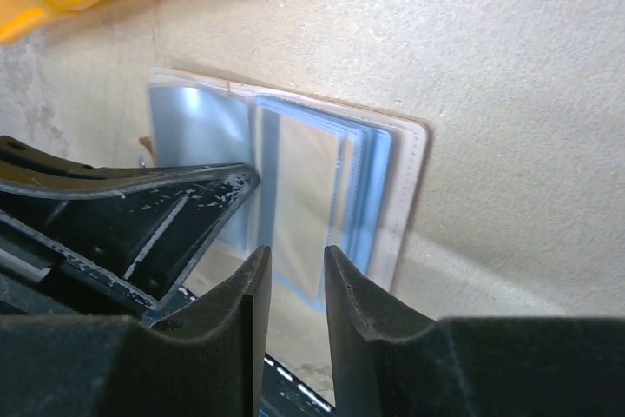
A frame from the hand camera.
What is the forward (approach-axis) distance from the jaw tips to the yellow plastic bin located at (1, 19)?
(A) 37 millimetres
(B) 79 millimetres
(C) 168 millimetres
(C) 168 millimetres

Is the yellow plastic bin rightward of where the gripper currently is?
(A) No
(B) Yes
(A) No

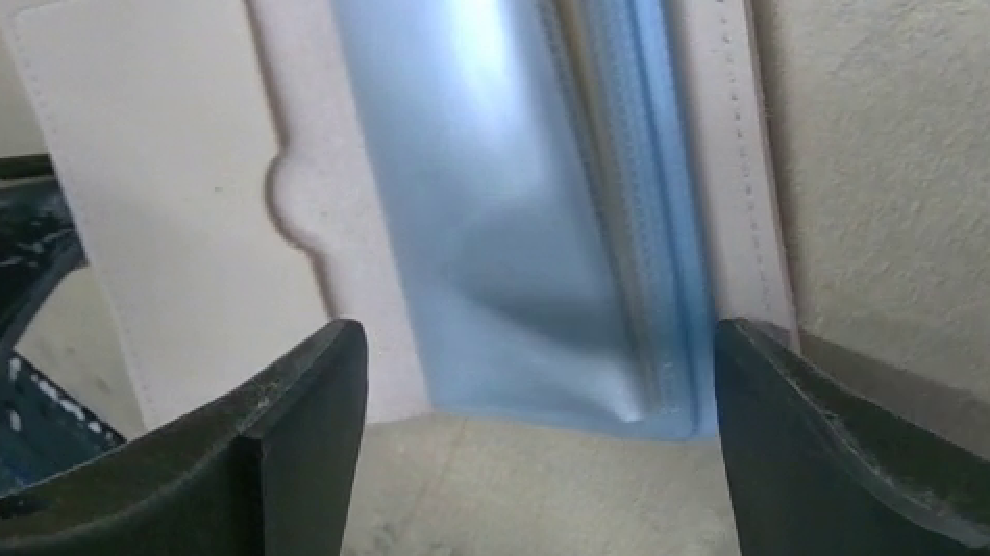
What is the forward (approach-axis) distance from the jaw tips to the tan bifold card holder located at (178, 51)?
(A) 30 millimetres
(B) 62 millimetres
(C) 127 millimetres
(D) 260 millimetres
(B) 62 millimetres

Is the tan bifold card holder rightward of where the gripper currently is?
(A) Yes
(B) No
(B) No

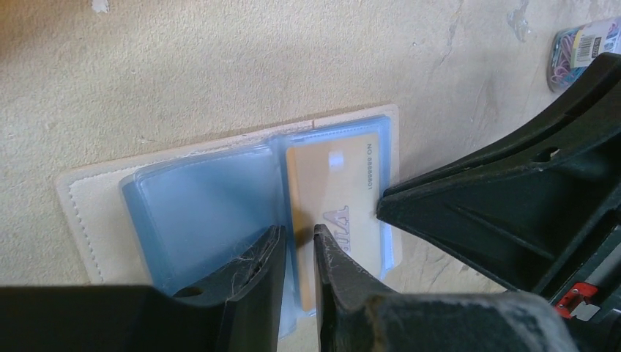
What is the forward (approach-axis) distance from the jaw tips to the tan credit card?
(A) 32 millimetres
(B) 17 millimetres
(A) 32 millimetres

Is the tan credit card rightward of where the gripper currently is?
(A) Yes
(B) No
(A) Yes

